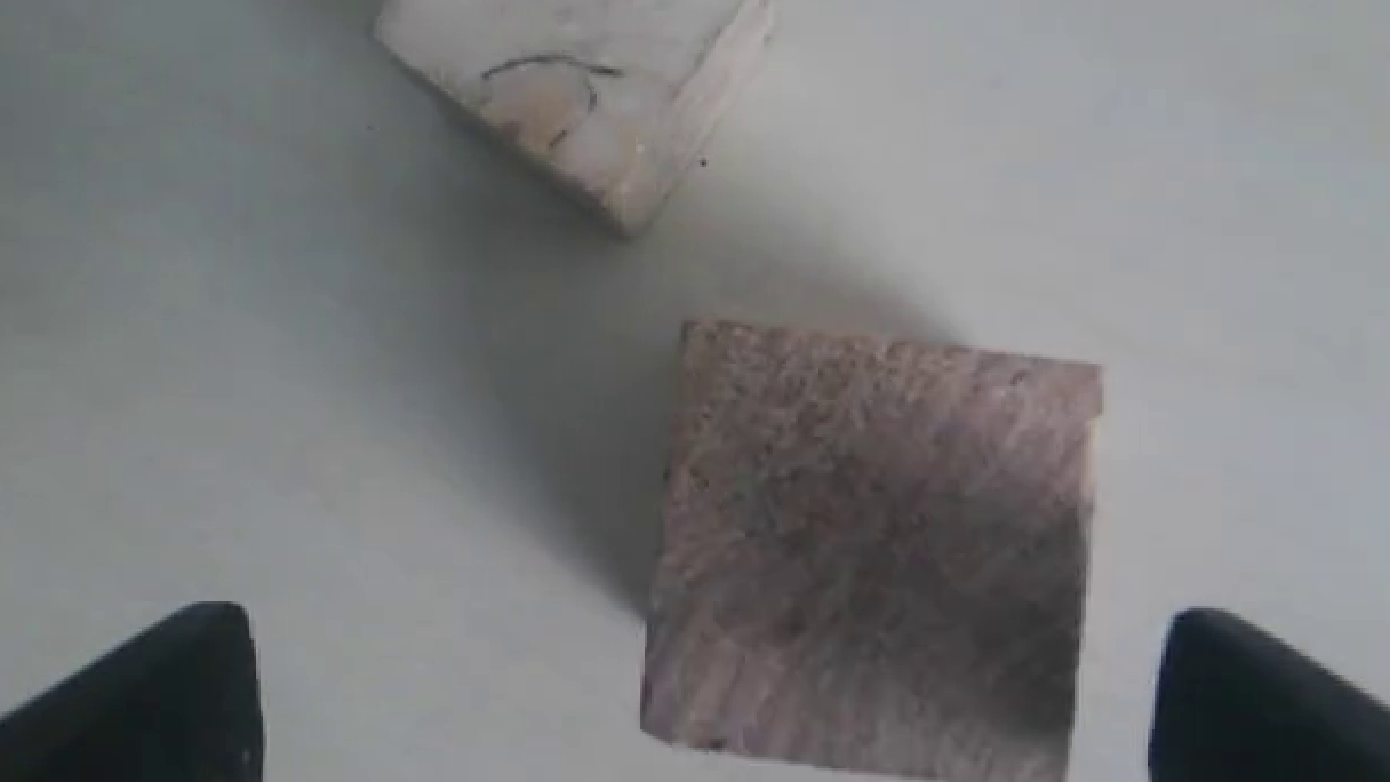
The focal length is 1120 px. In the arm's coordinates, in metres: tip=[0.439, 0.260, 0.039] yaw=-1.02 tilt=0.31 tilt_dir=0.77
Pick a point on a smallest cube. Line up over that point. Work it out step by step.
Smallest cube: pixel (584, 30)
Where the gripper would land: (722, 668)
Error right in the image ≈ -0.020 m
Error up in the image ≈ 0.076 m
Image right, in the arm's axes = (cos(yaw), sin(yaw)) = (cos(-1.02), sin(-1.02)) = (0.523, -0.852)
Image up, in the arm's axes = (-sin(yaw), cos(yaw)) = (0.852, 0.523)
Move = error right × image right + error up × image up = -0.020 × (0.523, -0.852) + 0.076 × (0.852, 0.523) = (0.054, 0.057) m
New position = tip + move = (0.439, 0.260) + (0.054, 0.057) = (0.493, 0.317) m
Distance to move = √(0.054² + 0.057²) = 0.079 m
Lined up already (within 0.02 m)? 0.079 ≥ 0.02, so no
